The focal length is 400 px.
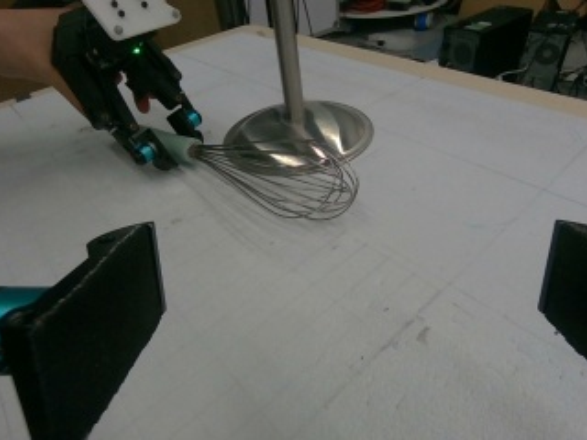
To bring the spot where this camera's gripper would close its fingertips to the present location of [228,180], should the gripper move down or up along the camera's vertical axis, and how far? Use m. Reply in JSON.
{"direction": "up", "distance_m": 0.040}

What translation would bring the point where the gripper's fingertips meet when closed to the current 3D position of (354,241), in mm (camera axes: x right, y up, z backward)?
(29, -8, -158)

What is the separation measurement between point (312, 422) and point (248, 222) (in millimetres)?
154

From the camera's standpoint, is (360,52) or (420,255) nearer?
(420,255)

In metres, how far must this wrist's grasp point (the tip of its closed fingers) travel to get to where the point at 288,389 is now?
0.115

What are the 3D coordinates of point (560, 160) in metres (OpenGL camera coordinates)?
(0.214, 0.048, -0.311)

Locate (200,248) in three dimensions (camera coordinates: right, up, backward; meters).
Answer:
(-0.065, -0.020, -0.285)

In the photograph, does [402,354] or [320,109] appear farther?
[320,109]

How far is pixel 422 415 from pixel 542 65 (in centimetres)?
171.8

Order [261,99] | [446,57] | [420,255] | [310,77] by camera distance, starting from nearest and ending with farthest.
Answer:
[420,255], [261,99], [310,77], [446,57]

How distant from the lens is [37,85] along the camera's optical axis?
5.794 ft

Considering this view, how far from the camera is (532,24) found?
1.509 metres

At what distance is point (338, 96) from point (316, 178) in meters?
0.167

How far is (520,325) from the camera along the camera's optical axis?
8.09 inches

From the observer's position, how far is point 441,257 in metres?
0.249

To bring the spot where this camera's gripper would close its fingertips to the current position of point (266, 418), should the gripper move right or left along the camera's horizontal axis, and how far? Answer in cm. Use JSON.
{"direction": "left", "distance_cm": 2.5}

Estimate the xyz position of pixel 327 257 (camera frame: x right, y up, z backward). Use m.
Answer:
(0.022, -0.025, -0.262)

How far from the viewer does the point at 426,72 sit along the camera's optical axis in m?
0.480

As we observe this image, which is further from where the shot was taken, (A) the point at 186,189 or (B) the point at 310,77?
(B) the point at 310,77

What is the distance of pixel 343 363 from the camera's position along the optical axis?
0.203 m

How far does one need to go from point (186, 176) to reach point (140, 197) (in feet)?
0.140

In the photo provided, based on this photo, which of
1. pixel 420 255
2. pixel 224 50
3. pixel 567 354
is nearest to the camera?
pixel 567 354

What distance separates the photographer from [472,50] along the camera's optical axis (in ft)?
4.907

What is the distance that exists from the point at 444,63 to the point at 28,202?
65.21 inches

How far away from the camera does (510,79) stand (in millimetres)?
1562

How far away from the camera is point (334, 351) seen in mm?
209

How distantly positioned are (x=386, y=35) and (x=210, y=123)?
258.4cm
